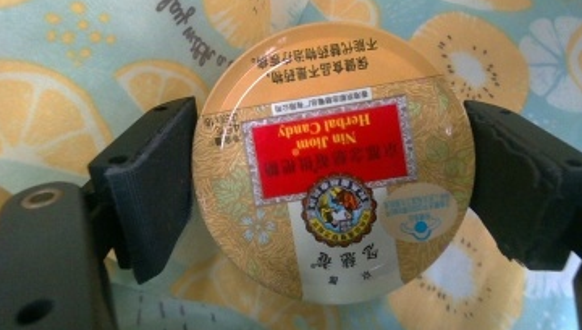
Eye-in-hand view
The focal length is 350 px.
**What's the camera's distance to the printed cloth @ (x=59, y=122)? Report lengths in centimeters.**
11.7 centimeters or so.

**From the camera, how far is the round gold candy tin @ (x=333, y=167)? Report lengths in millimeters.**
The depth is 78 millimeters.

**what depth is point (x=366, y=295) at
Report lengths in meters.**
Depth: 0.079 meters.

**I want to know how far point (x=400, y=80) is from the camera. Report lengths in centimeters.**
It's roughly 7.8 centimeters from the lens.

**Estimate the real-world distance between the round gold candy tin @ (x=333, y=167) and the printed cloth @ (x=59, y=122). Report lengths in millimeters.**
They're about 95 millimeters apart.

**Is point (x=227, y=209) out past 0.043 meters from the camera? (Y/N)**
Y

